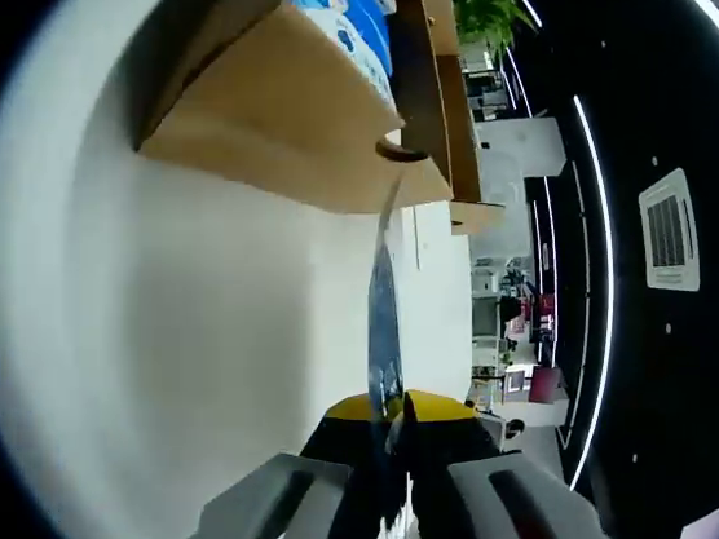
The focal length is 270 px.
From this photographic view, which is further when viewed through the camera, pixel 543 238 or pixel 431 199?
pixel 543 238

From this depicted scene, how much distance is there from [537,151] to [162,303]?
5681 mm

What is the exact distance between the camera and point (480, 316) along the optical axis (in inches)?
91.63

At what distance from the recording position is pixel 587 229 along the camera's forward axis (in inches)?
129.38

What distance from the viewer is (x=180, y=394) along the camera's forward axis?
0.09m

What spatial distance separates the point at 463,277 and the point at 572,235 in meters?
4.93

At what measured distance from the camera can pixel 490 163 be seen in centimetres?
97.9

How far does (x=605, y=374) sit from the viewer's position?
2518 mm

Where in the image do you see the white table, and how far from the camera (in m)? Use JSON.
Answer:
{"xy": [188, 330], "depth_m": 0.104}

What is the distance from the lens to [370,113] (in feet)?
0.25

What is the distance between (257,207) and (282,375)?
9.9 centimetres

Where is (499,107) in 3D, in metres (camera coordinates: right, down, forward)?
(2.790, -3.355, 4.323)

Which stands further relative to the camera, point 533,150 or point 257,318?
point 533,150

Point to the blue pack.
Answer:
(344, 0)

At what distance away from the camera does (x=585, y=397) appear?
2995 mm

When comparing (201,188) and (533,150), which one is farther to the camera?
(533,150)

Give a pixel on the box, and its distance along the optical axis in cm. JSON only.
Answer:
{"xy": [291, 109], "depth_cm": 7.3}

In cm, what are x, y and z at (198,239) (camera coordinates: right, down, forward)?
(-7.7, -1.4, 11.3)

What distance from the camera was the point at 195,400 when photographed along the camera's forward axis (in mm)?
101

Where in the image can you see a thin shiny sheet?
(384, 317)

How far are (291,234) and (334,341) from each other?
8.6 cm
